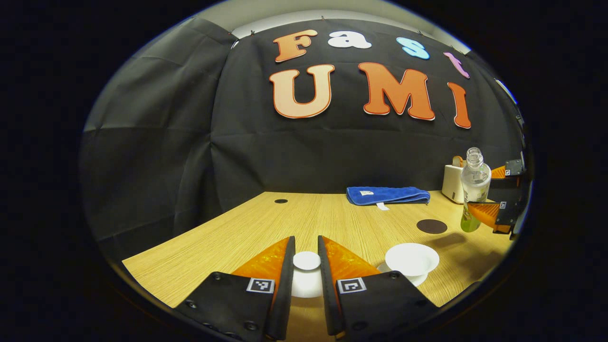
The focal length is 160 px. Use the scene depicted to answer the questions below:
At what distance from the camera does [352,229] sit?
1.180ft

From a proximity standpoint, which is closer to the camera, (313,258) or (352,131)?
(313,258)

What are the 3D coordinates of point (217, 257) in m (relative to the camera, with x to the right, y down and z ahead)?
(-0.161, 0.178, 0.207)

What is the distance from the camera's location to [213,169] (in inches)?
26.52

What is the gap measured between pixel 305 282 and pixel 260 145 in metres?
0.69

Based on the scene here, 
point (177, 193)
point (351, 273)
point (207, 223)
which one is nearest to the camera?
point (351, 273)

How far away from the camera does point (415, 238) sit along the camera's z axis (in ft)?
0.84

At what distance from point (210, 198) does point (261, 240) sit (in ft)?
1.67

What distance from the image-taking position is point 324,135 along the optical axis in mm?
628

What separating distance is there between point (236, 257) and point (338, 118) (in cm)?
63.7

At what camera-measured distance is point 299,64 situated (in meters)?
0.56

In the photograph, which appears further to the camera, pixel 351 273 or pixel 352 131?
pixel 352 131

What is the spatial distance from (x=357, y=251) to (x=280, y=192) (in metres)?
0.55

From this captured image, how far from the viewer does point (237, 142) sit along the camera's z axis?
0.68m

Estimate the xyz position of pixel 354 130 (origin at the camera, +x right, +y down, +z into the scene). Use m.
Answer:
(0.208, -0.201, 0.588)

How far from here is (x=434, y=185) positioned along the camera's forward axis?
536mm

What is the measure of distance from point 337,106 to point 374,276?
656mm

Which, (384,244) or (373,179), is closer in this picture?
(384,244)

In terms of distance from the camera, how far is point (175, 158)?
0.45m

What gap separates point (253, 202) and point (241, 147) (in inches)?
12.34

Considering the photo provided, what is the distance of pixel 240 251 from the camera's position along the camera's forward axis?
24.5cm

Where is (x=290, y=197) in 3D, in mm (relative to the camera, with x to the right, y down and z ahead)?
(-59, 124, 666)

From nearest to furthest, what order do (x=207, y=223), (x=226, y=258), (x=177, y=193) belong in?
1. (x=226, y=258)
2. (x=207, y=223)
3. (x=177, y=193)
